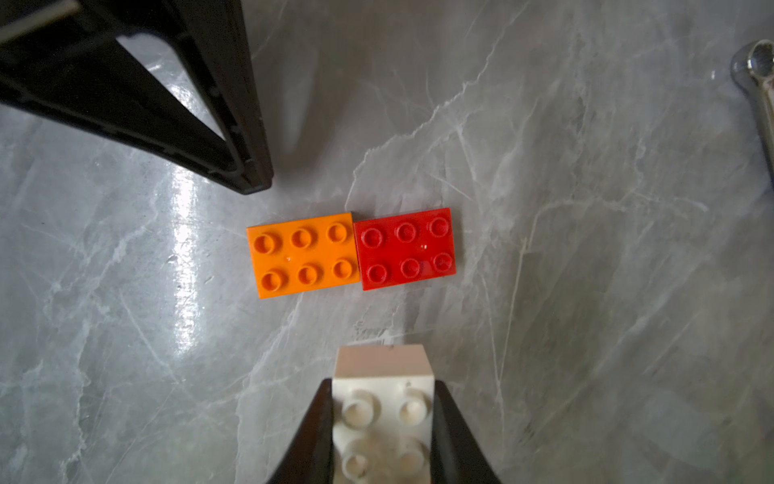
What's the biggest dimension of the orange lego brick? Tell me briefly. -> Approximately 5cm.
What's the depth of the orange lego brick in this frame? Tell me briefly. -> Approximately 13cm.
